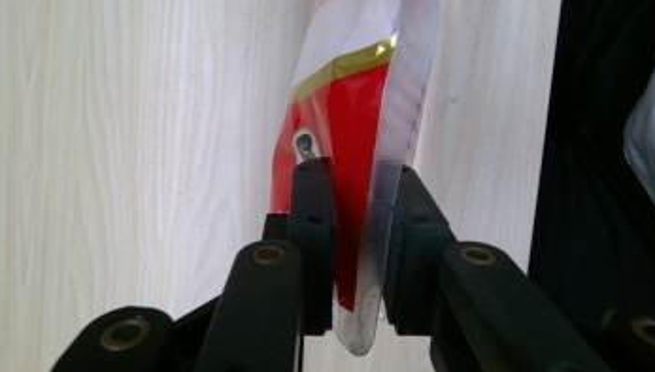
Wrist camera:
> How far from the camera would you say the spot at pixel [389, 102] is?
9.1 centimetres
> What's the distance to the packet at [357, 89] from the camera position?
9.3 centimetres
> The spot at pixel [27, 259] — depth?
35.8 centimetres
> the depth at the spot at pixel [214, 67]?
33.2 centimetres
